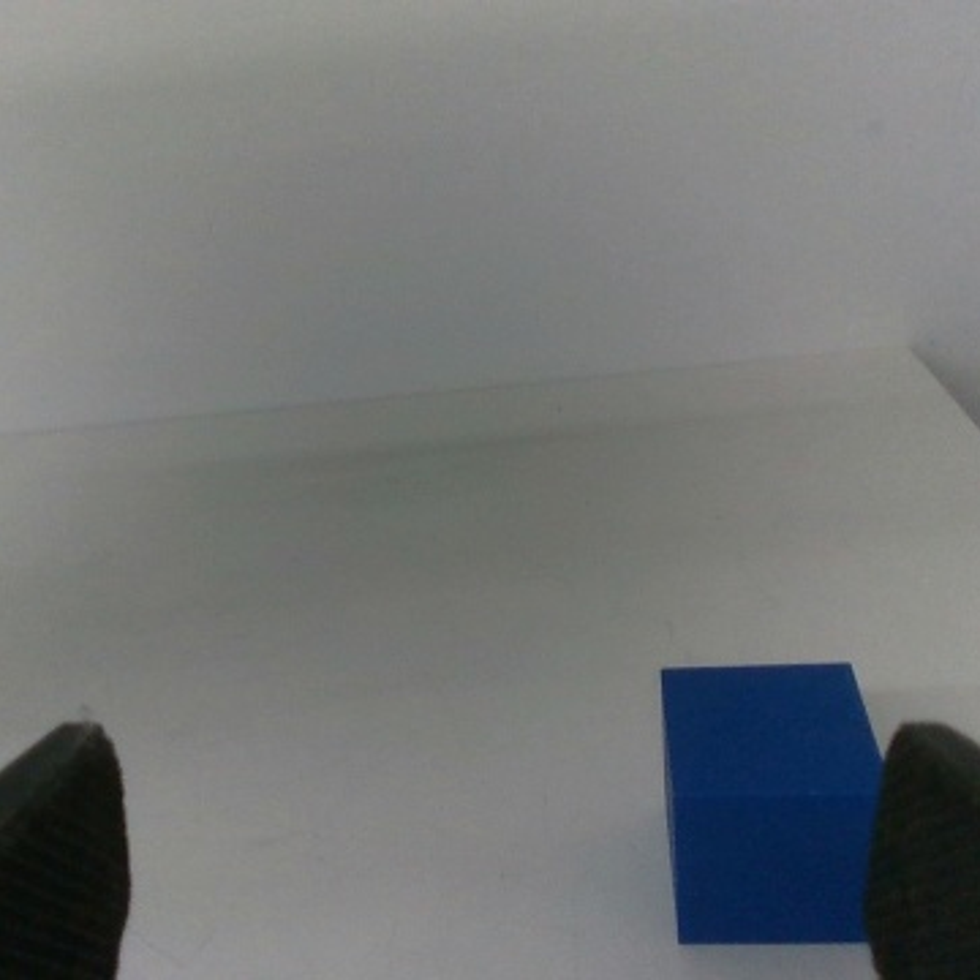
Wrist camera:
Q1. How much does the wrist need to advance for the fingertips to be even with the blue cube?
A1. around 6.5 inches

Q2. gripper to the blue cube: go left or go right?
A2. right

